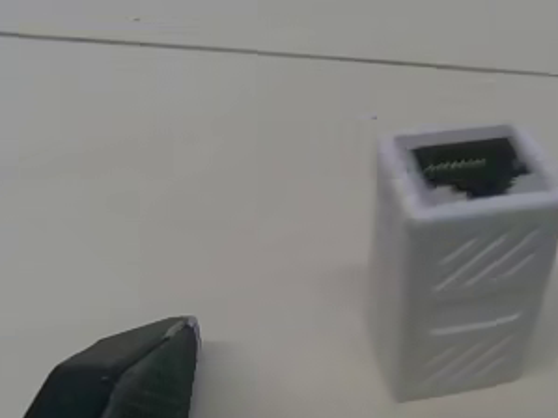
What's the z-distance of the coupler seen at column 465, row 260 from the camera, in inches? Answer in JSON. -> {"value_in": 3.3}
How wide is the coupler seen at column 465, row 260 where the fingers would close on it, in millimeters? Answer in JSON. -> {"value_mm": 22}
